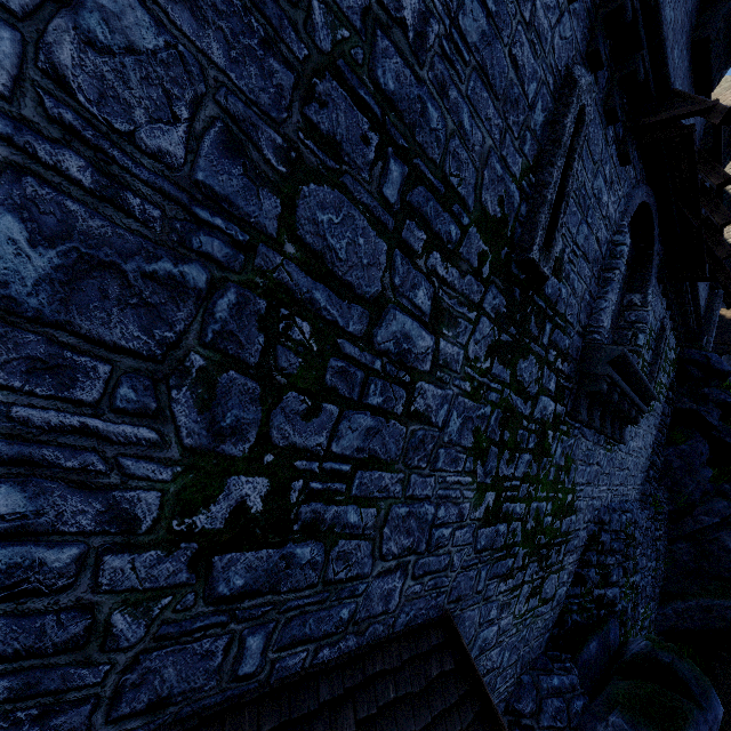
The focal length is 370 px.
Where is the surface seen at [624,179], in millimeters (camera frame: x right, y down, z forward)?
(4631, -3323, 6543)

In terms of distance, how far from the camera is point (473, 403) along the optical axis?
4.12m

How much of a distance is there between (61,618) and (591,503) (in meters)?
9.59

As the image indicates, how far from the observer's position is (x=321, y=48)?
2.23 m

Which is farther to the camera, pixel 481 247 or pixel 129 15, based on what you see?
pixel 481 247

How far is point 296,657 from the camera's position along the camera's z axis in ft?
9.36

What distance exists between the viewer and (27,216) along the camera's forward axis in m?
1.48

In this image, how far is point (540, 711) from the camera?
664cm

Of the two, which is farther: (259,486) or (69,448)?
(259,486)

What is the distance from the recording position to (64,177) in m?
1.54

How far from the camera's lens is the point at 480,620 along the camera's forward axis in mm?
5145

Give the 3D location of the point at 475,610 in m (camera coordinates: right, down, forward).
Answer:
(1.50, 3.34, 4.99)

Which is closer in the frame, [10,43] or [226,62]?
[10,43]

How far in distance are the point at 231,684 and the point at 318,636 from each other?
73cm

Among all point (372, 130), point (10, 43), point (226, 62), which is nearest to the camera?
point (10, 43)

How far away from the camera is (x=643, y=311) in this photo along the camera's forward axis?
8789mm

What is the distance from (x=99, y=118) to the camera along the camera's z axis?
1.58 meters

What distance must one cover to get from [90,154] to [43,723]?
8.82ft

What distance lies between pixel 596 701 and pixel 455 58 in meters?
10.5

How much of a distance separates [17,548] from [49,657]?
2.00 feet

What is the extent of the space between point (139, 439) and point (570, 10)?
6.24m

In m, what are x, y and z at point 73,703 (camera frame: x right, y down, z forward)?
(-1.48, 1.71, 1.85)

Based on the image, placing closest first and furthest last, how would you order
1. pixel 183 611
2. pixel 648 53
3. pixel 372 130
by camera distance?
1. pixel 183 611
2. pixel 372 130
3. pixel 648 53
